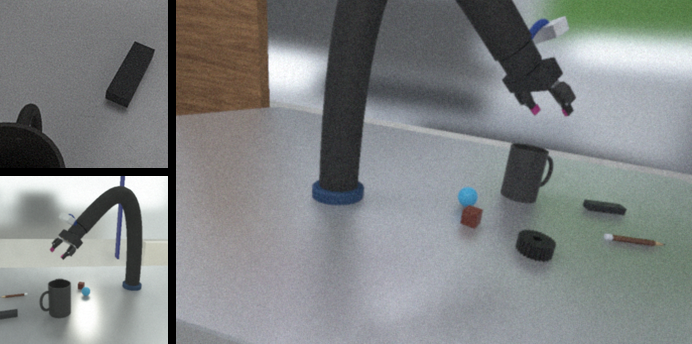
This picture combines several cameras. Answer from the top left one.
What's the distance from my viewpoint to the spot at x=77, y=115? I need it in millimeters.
357 mm.
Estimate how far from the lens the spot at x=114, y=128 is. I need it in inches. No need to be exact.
14 in.
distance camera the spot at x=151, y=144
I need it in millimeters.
339 mm.
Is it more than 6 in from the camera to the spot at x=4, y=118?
Yes.
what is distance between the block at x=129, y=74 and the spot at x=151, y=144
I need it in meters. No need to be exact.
0.08 m.
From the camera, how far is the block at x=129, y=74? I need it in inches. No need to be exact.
15 in.
